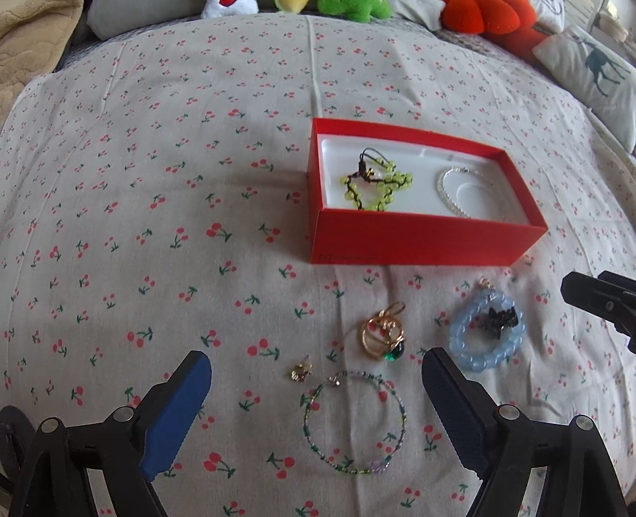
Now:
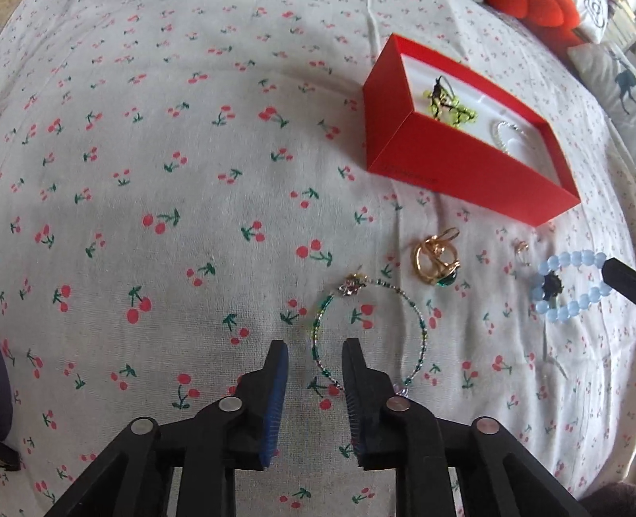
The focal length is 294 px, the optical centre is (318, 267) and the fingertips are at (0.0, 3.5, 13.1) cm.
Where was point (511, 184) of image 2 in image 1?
[460, 239]
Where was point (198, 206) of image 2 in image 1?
[166, 322]
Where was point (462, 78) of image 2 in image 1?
[396, 139]
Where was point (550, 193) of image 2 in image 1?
[508, 233]
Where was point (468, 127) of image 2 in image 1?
[404, 193]
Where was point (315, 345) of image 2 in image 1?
[270, 426]
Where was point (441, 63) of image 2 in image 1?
[370, 131]
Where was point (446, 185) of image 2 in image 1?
[393, 258]
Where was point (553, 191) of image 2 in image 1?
[511, 231]
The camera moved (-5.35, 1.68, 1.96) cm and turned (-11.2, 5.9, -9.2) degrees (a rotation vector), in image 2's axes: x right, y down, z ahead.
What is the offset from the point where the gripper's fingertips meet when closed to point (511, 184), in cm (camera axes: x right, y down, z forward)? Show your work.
In image 1: (460, 239)
Lens distortion: too large to triangulate
Depth by eye ~ 16.5 cm
Right of the camera ~ 13.4 cm
Down from the camera ~ -5.7 cm
Offset = (right, down, depth) - fingertips = (13.4, -5.7, 16.5) - (0.0, 3.5, 13.1) = (13.4, -9.2, 3.4) cm
Between the fingers? no
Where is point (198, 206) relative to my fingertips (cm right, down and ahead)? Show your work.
In image 1: (166, 322)
Lens distortion: too large to triangulate
Depth by eye ~ 13.6 cm
Right of the camera ~ -6.0 cm
Down from the camera ~ -3.1 cm
Offset = (right, down, depth) - fingertips = (-6.0, -3.1, 13.6) - (0.0, 3.5, 13.1) = (-6.0, -6.6, 0.5) cm
Between the fingers? no
